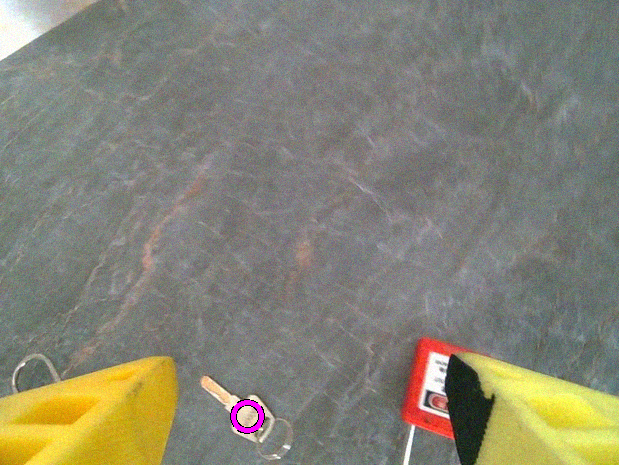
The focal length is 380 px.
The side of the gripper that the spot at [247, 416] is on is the left.
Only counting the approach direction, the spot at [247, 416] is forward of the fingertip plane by 8.5 cm.
